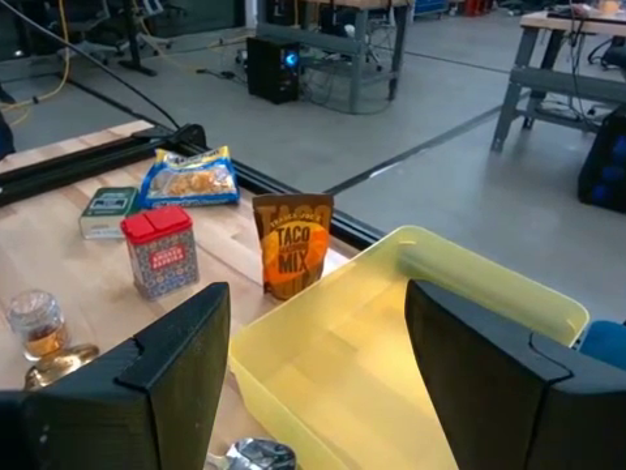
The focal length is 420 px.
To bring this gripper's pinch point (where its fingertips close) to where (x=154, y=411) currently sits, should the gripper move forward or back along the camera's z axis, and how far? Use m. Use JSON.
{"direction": "back", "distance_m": 0.051}

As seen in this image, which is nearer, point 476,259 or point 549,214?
point 476,259

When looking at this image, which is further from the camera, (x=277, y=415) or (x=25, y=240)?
(x=25, y=240)

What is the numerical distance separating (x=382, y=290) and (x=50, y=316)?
1.075 feet

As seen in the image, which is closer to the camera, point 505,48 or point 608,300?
point 608,300

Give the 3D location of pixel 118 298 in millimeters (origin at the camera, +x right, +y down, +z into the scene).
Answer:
(-210, 68, 443)

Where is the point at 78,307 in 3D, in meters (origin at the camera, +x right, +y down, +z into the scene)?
(-0.245, 0.076, 0.429)

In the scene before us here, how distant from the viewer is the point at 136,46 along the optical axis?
4.358 meters

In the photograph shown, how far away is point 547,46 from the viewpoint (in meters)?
2.669

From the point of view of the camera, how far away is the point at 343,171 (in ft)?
8.610

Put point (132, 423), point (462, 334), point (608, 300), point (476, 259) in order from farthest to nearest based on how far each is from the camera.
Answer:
point (608, 300), point (476, 259), point (462, 334), point (132, 423)

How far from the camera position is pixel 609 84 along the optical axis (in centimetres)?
241.2

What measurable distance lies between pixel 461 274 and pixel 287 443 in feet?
0.794

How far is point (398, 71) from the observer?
3668mm

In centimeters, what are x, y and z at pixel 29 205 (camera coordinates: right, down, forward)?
(-41.1, -4.2, 58.6)

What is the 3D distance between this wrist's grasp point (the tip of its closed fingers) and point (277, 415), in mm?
215

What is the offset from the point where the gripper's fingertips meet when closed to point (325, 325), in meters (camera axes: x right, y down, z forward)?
(0.008, 0.070, 0.306)

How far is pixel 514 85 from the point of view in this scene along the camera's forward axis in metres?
2.739

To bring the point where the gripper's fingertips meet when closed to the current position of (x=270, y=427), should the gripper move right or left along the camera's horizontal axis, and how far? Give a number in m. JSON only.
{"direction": "left", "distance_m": 0.036}

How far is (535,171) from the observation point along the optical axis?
2732 mm

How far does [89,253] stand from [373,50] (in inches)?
148.07

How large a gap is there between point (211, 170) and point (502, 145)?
113.18 inches

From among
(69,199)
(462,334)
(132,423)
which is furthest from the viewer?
(69,199)

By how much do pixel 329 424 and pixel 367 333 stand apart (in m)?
0.107

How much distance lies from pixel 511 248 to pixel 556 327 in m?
1.814

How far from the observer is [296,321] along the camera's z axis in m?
0.377

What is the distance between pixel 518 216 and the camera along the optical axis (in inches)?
90.58
